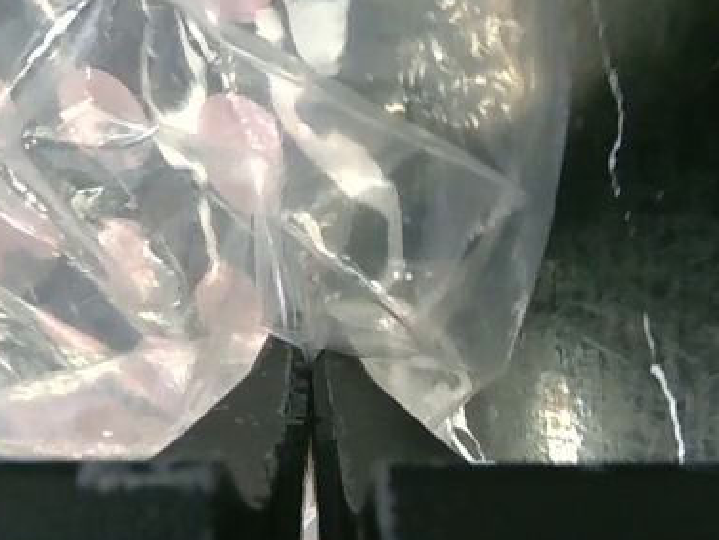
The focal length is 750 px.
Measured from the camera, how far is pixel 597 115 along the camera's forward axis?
0.115m

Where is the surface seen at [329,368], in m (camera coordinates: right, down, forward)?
(-0.005, 0.015, 0.114)

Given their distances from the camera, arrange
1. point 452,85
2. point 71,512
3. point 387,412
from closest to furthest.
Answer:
point 71,512 → point 387,412 → point 452,85

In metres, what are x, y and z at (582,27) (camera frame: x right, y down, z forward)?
(0.032, -0.035, 0.109)

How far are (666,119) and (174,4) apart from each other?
8.8 centimetres

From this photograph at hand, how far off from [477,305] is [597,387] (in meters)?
0.028

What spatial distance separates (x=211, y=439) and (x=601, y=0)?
79 mm

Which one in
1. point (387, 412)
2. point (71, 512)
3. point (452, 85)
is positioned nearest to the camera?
point (71, 512)

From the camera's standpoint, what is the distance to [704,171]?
111 mm

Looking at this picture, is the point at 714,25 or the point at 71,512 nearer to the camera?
the point at 71,512

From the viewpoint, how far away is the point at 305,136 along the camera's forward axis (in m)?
0.130

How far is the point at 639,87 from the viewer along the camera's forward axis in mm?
109

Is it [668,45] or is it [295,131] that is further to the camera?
[295,131]

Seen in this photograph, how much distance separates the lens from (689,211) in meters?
0.115

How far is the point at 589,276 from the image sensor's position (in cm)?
13.0

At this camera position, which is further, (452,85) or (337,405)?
(452,85)

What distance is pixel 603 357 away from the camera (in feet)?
0.451

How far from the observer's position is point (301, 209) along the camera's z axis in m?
0.131

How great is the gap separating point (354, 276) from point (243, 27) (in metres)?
0.048

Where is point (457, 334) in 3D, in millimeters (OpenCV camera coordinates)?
(18, 11, 138)

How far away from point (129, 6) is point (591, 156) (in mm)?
91

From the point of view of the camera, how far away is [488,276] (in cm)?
13.1
